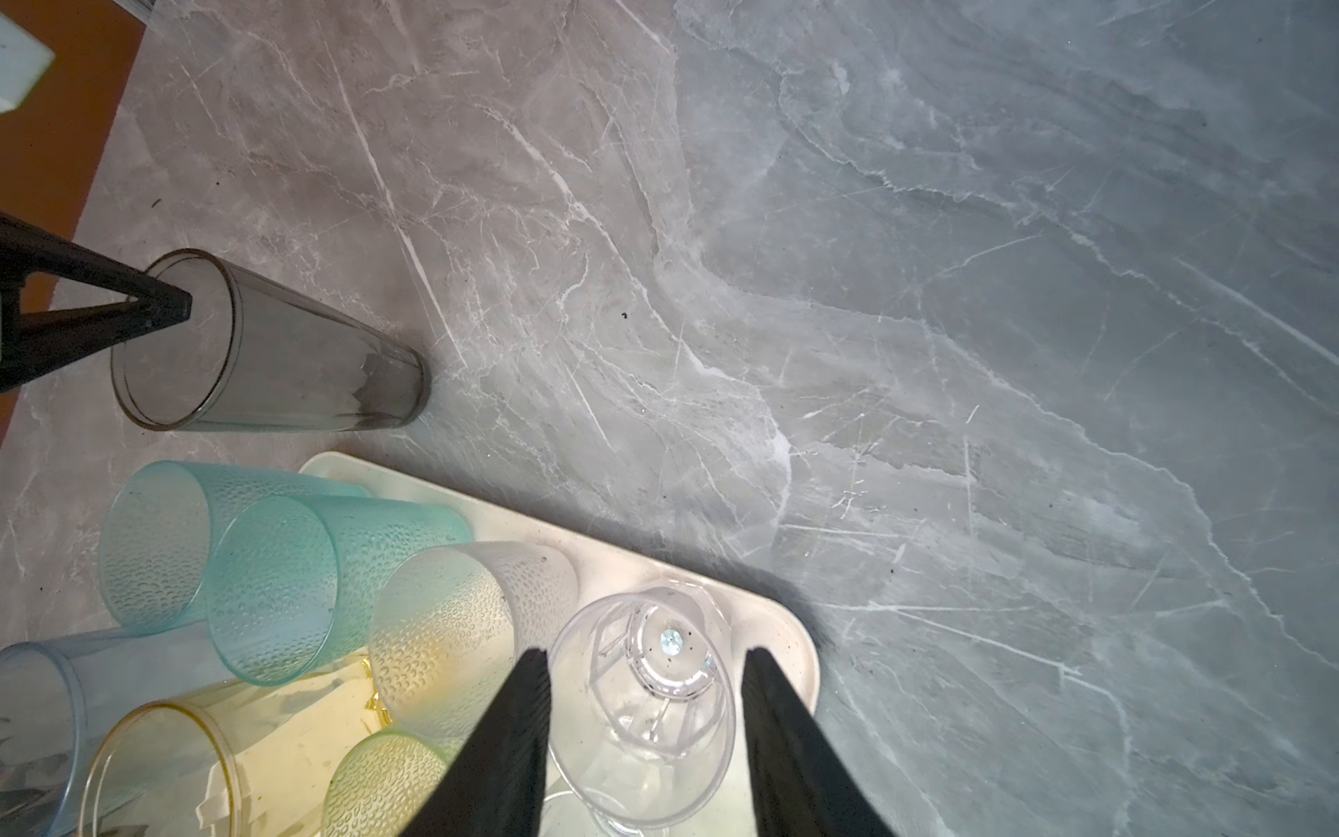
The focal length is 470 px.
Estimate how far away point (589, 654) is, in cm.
20.7
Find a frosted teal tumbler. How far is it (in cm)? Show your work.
Pixel: (304, 562)
Edge pixels: (256, 502), (370, 619)
Span in the image = √((370 - 256)² + (619 - 502)²) = 163 px
Actual span ≈ 7.6 cm
Distance = focal length · actual span / span in the image = 470 · 7.6 / 163 = 21.9 cm
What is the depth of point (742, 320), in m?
0.304
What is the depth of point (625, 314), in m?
0.323
